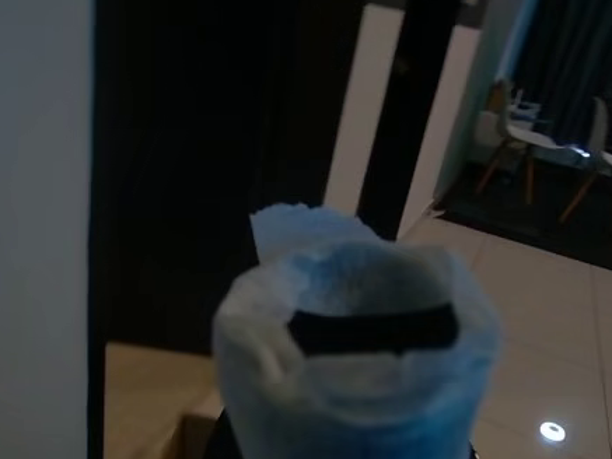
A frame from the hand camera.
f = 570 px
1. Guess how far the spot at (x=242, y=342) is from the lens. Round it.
The depth of the spot at (x=242, y=342) is 10 cm.
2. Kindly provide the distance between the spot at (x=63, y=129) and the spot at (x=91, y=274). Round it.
Going straight from the spot at (x=63, y=129) to the spot at (x=91, y=274) covers 18 cm.
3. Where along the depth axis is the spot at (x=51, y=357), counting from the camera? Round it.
Seen from the camera, the spot at (x=51, y=357) lies at a depth of 61 cm.
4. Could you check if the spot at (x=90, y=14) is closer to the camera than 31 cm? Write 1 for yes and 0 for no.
0
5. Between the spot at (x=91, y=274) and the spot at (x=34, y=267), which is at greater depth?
As for the spot at (x=91, y=274) and the spot at (x=34, y=267), the farther away is the spot at (x=91, y=274).
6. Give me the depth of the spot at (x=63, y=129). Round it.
The z-distance from the camera to the spot at (x=63, y=129) is 51 cm.
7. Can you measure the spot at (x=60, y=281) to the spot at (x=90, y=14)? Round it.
The straight-line distance between the spot at (x=60, y=281) and the spot at (x=90, y=14) is 26 cm.
